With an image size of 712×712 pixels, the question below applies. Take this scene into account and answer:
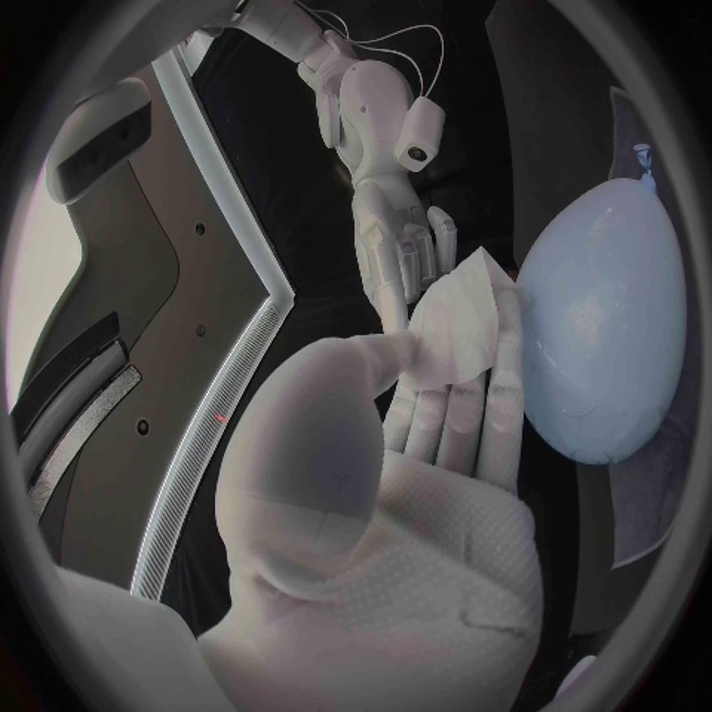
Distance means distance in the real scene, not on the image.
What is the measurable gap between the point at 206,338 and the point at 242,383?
361mm

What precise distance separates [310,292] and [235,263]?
0.636 metres

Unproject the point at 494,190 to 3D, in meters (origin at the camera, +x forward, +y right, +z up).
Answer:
(0.756, 0.706, 0.692)

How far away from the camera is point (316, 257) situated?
4.569 feet

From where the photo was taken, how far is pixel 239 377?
128.6 centimetres

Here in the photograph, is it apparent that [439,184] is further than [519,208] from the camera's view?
Yes

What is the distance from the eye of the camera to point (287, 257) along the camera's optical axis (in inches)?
57.47

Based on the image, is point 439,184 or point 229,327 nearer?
point 439,184

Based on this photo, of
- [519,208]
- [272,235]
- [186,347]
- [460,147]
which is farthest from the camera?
[272,235]

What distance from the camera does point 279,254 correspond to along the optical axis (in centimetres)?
146.2

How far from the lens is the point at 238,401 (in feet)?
4.201

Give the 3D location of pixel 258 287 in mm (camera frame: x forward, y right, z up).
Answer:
(1380, -751, 429)

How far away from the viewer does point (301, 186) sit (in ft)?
3.466

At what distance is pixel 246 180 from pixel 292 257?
1.957 ft

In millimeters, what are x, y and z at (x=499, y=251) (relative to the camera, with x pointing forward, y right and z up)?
(907, 795, 480)

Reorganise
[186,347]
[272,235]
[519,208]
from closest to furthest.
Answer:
[519,208] → [186,347] → [272,235]

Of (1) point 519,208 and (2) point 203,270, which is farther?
(2) point 203,270

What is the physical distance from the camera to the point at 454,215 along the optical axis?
3.050 ft

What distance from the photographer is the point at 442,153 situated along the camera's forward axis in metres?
0.750

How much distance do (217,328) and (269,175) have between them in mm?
886

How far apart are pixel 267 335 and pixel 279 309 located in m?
0.209

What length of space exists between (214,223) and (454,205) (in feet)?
4.912

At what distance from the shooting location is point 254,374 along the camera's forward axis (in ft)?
4.507
